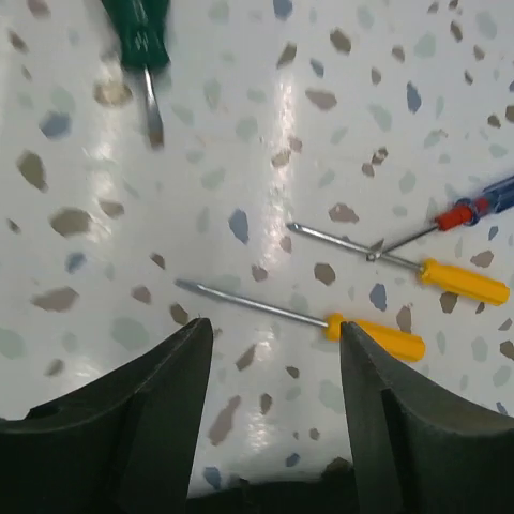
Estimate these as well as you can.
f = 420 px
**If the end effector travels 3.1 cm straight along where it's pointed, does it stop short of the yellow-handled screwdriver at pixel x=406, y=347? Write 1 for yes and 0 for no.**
1

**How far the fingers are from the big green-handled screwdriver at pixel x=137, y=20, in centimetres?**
16.2

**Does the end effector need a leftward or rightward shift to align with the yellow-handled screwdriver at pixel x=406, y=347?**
right

